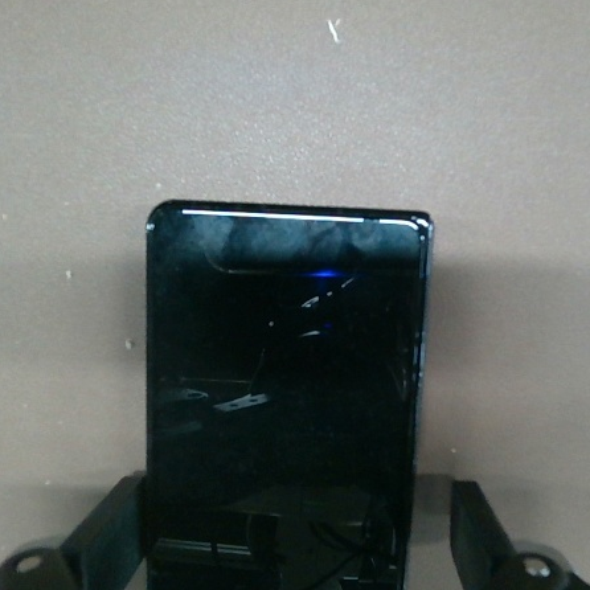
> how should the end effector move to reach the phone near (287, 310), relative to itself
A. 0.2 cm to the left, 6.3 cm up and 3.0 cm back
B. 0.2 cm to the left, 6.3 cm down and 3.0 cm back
A.
